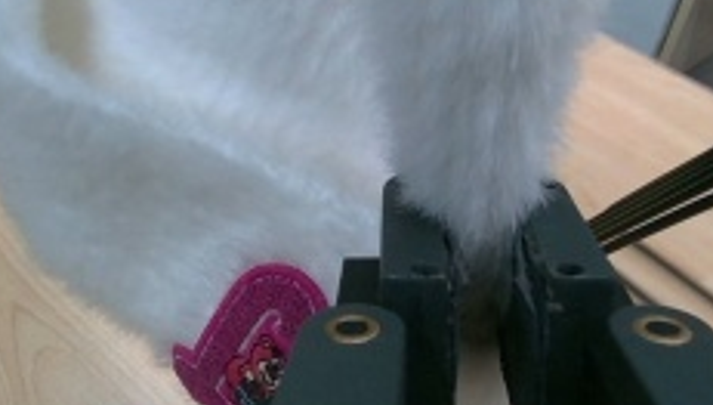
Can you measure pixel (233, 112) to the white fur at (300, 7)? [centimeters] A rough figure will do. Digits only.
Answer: 3
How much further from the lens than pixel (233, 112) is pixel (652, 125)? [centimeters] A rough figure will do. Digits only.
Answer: 32
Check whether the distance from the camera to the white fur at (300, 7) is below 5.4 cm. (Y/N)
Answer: N.
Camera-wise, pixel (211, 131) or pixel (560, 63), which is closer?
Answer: pixel (560, 63)
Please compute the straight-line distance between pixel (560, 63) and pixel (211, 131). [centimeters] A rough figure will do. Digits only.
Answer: 8
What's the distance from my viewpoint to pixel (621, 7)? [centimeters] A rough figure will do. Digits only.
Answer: 150
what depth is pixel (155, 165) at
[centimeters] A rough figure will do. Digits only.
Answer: 16
